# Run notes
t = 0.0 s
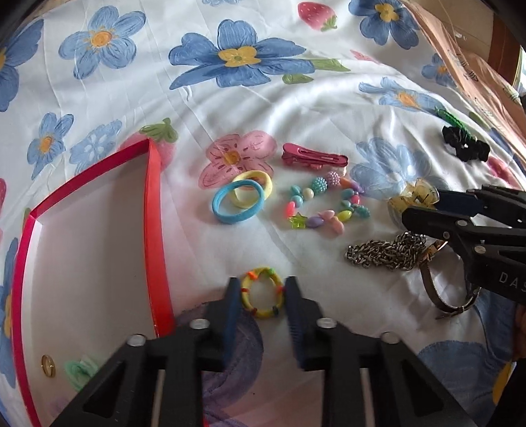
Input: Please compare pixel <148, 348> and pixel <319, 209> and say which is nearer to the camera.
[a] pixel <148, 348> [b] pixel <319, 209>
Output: [a]
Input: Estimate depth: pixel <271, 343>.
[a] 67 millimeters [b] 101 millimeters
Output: [b]
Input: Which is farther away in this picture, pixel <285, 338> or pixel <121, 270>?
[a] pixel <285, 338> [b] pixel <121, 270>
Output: [b]
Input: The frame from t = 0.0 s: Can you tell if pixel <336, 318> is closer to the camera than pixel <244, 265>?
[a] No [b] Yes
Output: [b]
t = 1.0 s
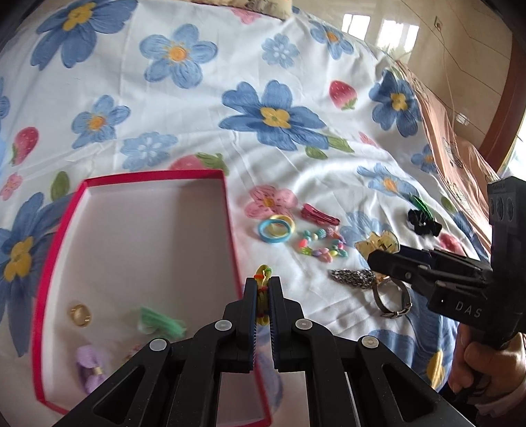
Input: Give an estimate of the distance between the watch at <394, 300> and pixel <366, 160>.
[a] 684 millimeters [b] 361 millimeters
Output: [b]
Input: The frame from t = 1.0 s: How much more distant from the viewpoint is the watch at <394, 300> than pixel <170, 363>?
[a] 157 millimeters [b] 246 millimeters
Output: [a]
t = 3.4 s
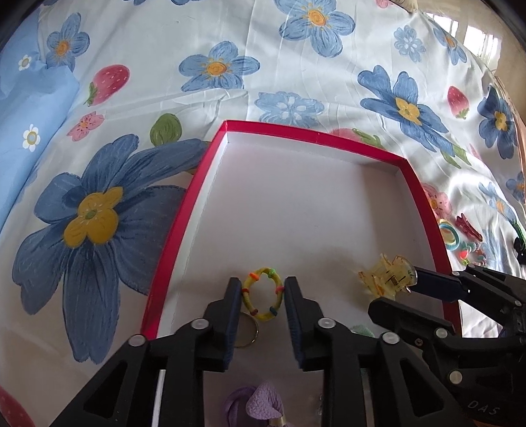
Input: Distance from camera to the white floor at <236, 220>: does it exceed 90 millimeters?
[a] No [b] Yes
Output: [b]
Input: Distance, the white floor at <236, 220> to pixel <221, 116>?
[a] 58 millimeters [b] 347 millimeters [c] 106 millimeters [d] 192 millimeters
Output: [d]
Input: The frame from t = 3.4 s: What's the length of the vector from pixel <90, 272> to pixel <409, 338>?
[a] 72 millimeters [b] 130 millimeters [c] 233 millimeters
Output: [c]
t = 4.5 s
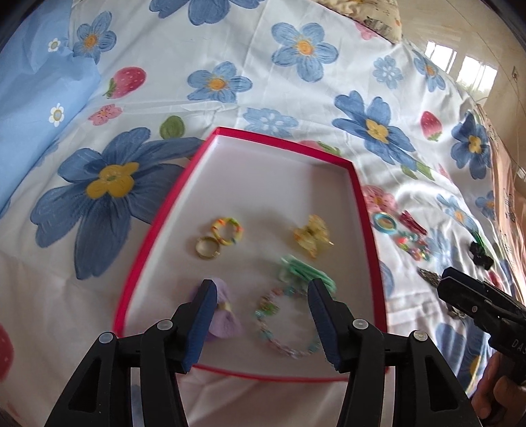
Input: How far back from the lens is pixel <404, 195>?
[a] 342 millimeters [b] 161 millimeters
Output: [a]
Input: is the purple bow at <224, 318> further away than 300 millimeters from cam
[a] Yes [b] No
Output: [b]
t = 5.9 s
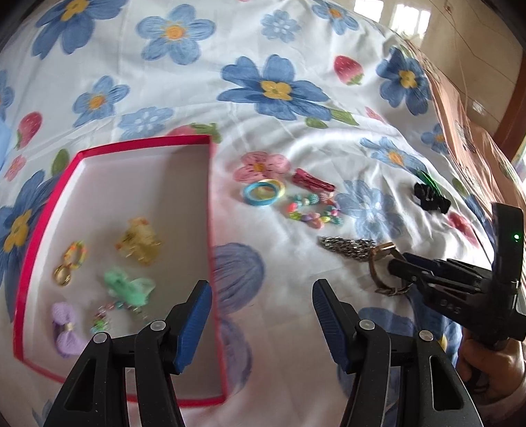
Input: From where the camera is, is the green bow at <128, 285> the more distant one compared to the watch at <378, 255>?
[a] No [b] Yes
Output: [a]
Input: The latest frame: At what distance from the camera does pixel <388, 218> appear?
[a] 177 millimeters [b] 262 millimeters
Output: [b]
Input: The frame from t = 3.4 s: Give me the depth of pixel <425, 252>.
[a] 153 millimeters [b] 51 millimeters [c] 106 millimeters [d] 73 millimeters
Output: [a]
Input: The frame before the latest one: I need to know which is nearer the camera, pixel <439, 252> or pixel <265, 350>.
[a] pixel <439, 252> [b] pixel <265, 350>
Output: [b]
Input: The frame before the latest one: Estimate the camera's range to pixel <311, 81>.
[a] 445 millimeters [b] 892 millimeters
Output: [a]
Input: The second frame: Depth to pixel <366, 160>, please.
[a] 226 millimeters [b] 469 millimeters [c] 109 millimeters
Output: [b]
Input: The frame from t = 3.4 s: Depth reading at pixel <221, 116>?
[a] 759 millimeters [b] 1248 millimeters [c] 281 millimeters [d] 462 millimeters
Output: [c]
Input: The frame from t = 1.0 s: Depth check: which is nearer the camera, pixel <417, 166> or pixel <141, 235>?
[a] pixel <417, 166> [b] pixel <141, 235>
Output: [b]
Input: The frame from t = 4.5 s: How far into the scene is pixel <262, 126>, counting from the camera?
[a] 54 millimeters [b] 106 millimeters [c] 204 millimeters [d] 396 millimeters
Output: [d]
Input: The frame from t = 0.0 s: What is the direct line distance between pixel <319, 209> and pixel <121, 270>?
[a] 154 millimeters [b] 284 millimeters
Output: [a]
